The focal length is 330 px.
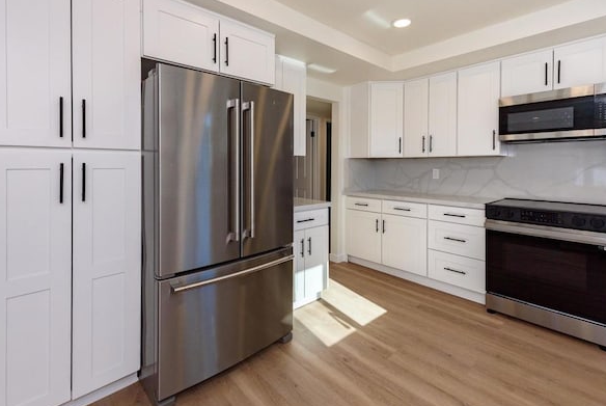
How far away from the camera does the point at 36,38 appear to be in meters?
1.50

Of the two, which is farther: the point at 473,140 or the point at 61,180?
the point at 473,140

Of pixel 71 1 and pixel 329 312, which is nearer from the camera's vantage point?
pixel 71 1

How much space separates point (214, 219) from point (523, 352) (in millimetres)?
2254

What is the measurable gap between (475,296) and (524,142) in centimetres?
149

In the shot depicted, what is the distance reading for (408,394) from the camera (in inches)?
72.8

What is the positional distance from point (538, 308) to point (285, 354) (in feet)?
6.51

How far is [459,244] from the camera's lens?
3.17 metres

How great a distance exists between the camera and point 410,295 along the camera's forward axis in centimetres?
327

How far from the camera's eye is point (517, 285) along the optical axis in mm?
2671

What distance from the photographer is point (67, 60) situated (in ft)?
5.21

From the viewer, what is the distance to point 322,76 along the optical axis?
146 inches

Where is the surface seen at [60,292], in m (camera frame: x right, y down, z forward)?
(-1.19, 0.44, 1.61)

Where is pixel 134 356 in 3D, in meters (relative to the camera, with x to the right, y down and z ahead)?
(-0.96, 0.88, 1.88)

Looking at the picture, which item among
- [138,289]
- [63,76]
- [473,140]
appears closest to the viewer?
[63,76]

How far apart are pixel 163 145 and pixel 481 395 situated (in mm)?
2182

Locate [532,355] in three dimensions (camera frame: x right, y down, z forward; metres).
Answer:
(1.55, 1.03, 2.22)

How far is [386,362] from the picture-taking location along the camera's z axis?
214 cm

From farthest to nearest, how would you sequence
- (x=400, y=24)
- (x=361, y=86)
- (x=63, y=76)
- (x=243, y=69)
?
1. (x=361, y=86)
2. (x=400, y=24)
3. (x=243, y=69)
4. (x=63, y=76)

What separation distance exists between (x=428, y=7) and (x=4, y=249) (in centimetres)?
299

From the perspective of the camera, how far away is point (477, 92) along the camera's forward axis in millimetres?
3188

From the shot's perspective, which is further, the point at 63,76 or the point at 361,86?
the point at 361,86

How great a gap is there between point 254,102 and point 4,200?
131 cm
